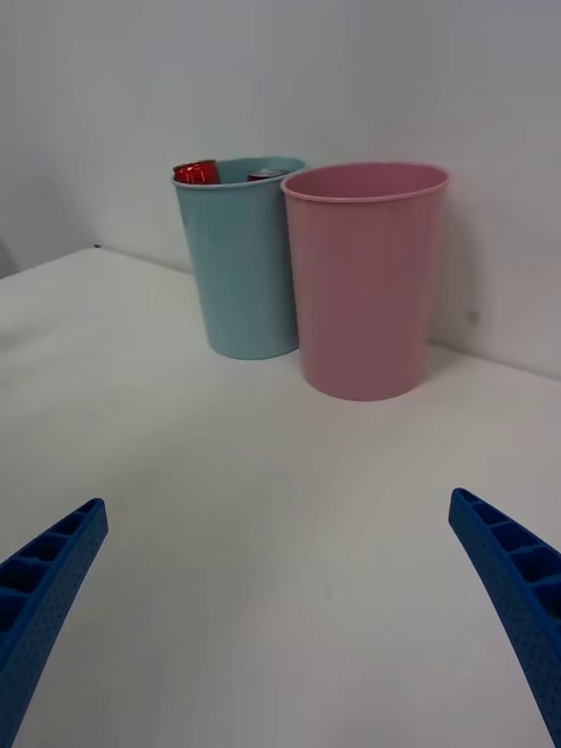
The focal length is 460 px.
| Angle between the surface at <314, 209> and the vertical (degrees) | 7 |
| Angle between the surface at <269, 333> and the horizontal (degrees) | 88 |
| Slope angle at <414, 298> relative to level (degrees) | 89 |
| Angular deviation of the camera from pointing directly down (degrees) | 56 |
